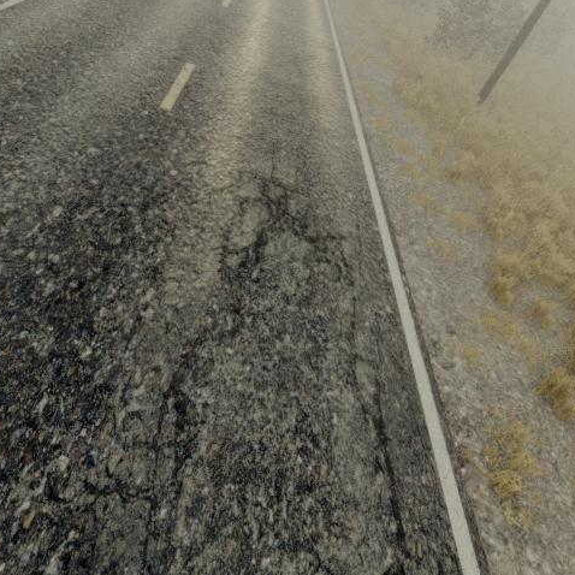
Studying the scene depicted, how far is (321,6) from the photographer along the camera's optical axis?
1581cm

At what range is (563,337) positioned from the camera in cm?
554

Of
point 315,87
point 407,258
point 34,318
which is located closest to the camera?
point 34,318

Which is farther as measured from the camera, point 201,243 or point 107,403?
point 201,243

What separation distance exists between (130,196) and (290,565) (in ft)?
13.1

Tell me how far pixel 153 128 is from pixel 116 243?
101 inches

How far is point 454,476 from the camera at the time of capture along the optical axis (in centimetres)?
345

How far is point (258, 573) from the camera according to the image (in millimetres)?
2514

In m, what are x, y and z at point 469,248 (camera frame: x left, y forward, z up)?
(-3.09, 6.48, 0.66)

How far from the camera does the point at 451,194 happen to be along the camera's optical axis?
770cm

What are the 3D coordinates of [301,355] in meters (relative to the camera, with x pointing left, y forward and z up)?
(-0.14, 3.77, -0.67)

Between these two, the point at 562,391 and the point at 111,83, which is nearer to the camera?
the point at 562,391

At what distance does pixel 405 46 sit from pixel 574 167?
8973mm

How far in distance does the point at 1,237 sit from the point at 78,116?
2596mm

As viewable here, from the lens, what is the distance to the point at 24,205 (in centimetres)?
403

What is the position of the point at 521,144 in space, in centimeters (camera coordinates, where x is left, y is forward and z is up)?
(-651, 1061, 396)

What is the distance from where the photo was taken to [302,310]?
164 inches

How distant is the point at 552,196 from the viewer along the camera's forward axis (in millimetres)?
7964

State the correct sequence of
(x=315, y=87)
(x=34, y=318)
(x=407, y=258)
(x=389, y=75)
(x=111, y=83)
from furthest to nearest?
(x=389, y=75) → (x=315, y=87) → (x=111, y=83) → (x=407, y=258) → (x=34, y=318)

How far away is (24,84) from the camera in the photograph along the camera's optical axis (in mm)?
5614

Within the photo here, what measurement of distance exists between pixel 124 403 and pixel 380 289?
126 inches

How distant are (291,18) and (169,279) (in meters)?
12.6

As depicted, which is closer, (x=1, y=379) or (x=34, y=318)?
(x=1, y=379)
